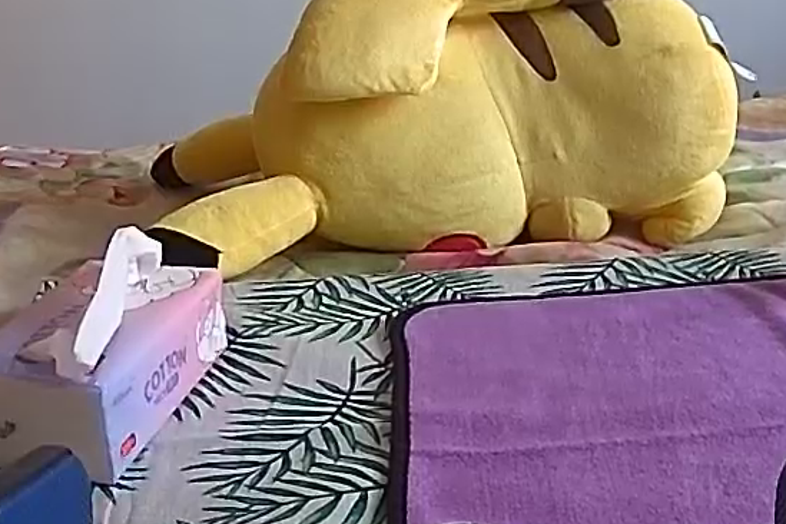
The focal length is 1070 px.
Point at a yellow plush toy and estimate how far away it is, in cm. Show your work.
Location: (490, 120)
Opposite edges: (252, 106), (739, 103)
Apparent size = sqrt((739 - 252)^2 + (106 - 103)^2) = 487 px
Physical size: about 37.2 cm
Distance from the camera = focal length * physical size / apparent size = 1070 * 37.2 / 487 = 81.7 cm
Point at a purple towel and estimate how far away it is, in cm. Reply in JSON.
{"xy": [662, 407], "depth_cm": 50.3}
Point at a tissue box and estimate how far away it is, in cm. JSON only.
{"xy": [103, 378], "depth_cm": 45.1}
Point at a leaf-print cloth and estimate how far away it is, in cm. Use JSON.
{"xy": [289, 450], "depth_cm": 49.2}
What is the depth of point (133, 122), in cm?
181.9
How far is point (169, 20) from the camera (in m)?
1.766
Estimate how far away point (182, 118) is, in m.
1.821
